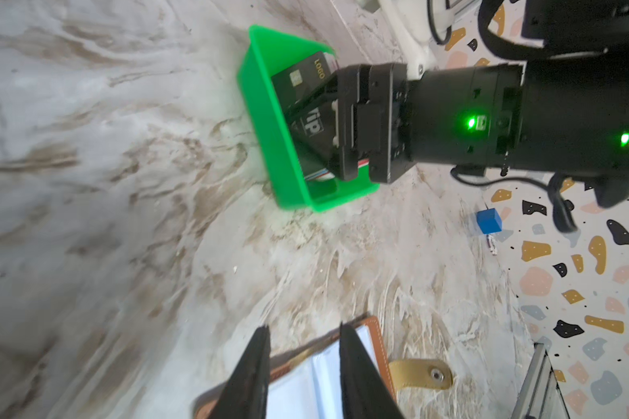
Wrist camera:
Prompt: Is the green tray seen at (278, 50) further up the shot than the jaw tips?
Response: yes

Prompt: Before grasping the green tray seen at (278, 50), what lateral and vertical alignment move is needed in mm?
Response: 21 mm left, 81 mm up

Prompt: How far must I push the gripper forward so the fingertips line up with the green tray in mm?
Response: about 174 mm

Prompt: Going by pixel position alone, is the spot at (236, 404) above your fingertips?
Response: no

